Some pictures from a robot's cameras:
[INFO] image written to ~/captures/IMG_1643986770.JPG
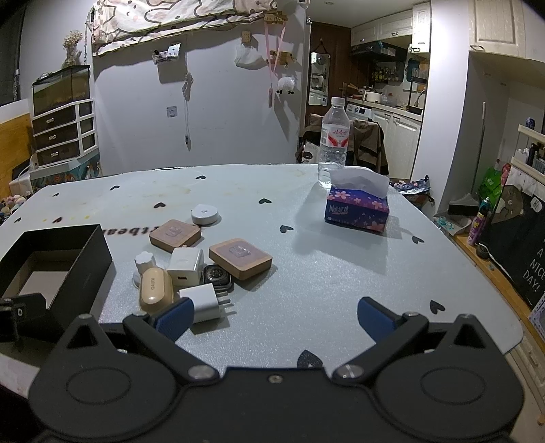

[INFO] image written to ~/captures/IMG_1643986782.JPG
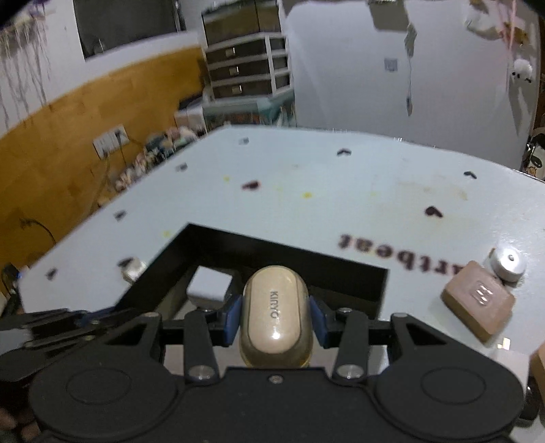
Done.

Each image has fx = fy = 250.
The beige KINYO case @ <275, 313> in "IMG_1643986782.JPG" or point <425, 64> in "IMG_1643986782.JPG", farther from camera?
point <425, 64> in "IMG_1643986782.JPG"
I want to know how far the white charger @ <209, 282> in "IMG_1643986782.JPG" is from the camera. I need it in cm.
approx. 23.2 cm
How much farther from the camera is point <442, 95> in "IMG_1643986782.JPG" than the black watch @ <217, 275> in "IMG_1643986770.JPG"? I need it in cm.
41.8 cm
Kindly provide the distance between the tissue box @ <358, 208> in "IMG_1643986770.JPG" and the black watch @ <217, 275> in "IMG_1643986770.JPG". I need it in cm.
approx. 26.4 cm
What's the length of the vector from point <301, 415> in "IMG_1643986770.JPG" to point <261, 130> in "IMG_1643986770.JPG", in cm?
approx. 128.5 cm
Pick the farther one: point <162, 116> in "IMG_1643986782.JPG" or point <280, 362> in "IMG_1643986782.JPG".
point <162, 116> in "IMG_1643986782.JPG"
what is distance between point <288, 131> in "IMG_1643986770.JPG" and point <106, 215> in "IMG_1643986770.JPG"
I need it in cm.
approx. 99.1 cm
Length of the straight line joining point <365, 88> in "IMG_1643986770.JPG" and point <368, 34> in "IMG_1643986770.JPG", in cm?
approx. 77.8 cm
